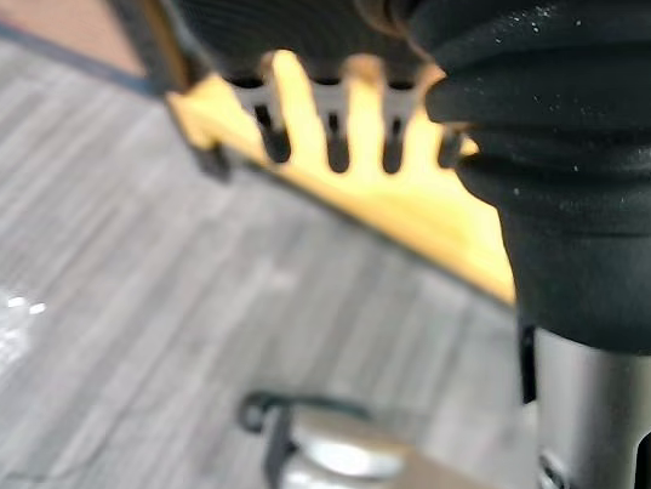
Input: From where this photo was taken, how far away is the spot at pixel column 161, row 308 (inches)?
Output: ~20.2 in
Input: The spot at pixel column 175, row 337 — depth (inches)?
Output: ~19.8 in
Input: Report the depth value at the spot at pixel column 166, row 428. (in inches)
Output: ~18.4 in
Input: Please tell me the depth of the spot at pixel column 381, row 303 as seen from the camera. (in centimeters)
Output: ~53.2 cm
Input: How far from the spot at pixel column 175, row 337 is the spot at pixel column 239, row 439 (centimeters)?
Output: ~15.5 cm
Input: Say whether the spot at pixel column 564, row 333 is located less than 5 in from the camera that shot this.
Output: yes
